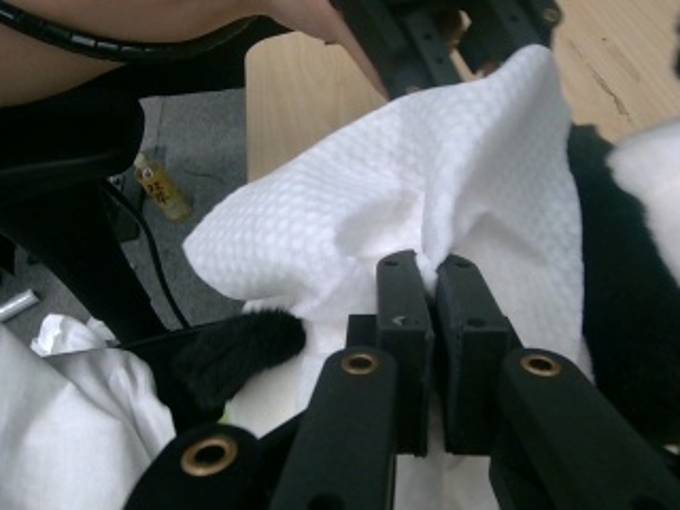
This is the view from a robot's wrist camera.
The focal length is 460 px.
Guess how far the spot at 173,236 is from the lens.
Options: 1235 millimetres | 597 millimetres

1235 millimetres

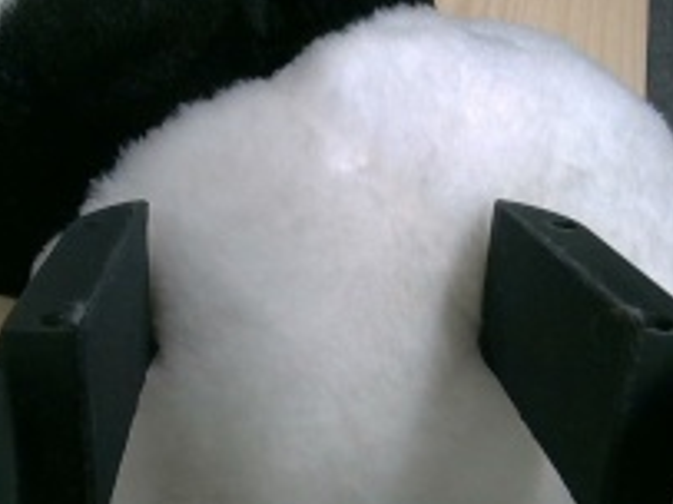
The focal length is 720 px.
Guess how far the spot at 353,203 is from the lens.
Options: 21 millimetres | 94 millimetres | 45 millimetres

94 millimetres

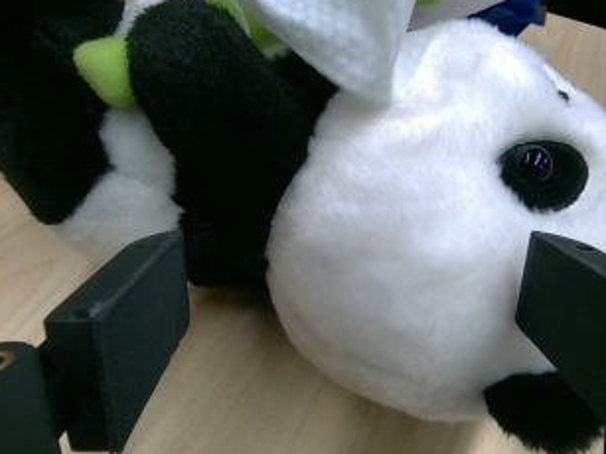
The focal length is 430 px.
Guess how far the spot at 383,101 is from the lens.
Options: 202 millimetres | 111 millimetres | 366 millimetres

111 millimetres

